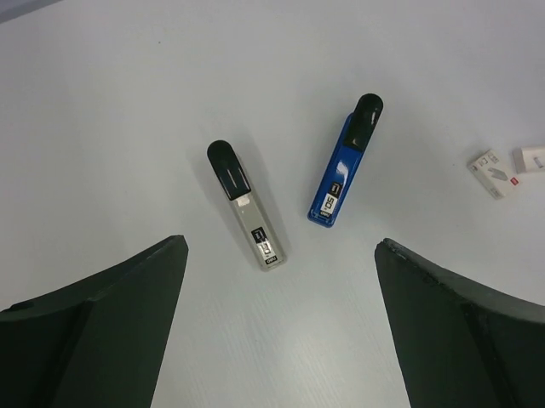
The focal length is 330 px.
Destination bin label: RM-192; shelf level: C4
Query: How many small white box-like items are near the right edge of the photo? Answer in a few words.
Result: Two
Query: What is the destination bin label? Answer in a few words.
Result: RM-192
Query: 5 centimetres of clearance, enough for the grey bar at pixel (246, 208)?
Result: yes
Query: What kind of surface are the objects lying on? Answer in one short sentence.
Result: They are lying on a plain, smooth, light grey surface.
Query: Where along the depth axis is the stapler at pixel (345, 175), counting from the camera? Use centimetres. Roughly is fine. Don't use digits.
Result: thirty-six centimetres
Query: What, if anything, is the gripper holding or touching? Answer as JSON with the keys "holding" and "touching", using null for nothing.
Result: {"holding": null, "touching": null}
